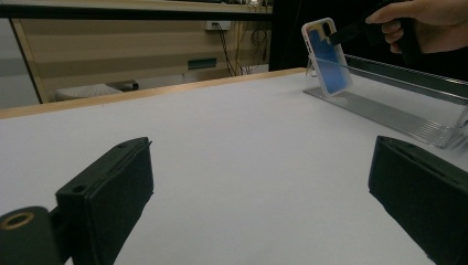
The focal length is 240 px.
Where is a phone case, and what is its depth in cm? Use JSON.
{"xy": [326, 53], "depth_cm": 46.5}
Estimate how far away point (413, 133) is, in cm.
35.4
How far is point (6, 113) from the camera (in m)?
0.373
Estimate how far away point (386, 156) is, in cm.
8.7
